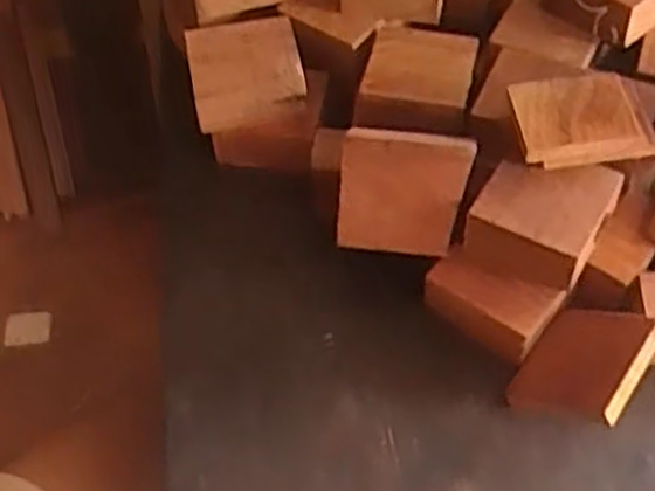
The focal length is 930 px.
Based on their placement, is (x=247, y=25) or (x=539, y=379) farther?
(x=247, y=25)

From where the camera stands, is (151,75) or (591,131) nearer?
(591,131)

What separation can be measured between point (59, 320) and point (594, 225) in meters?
1.221

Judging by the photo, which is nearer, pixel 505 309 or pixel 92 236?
pixel 505 309

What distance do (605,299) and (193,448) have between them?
0.208 metres

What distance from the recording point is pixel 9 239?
1.614 m

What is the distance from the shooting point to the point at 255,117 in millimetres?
509

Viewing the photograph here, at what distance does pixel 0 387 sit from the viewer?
1.470 m

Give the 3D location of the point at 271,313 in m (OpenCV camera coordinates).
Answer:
(-0.028, 0.035, 0.474)

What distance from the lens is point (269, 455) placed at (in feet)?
1.393

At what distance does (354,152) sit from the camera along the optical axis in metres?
0.442

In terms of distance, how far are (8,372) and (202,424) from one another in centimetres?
114.4

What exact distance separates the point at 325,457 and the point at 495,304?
4.18 inches

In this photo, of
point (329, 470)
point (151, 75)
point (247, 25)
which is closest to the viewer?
point (329, 470)

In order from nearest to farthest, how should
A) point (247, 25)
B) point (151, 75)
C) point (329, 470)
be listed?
point (329, 470) < point (247, 25) < point (151, 75)

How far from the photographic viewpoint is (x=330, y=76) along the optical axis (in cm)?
54.2

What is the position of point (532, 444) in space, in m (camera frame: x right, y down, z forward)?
(0.092, 0.089, 0.416)

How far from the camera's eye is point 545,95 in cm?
44.7

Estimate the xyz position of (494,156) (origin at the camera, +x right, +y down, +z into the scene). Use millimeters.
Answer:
(81, -44, 454)

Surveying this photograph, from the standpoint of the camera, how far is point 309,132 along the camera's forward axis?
0.507 m

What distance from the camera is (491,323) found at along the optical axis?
43.6 centimetres

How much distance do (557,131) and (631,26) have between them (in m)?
0.093

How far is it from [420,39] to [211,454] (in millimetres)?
247
